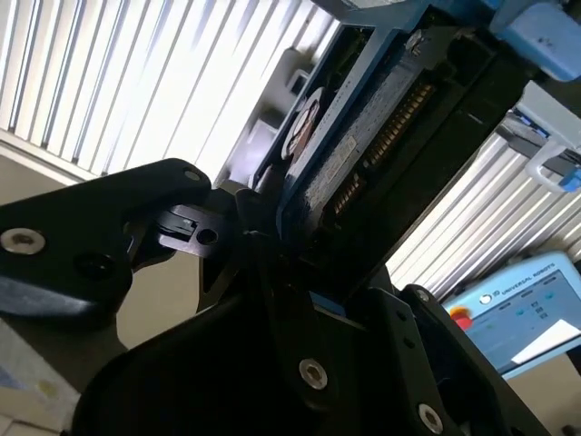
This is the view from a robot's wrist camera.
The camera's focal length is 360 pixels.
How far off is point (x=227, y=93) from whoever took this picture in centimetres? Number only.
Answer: 43.5
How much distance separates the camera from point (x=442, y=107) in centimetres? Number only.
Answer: 8.8
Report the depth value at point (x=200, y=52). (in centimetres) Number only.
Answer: 41.4
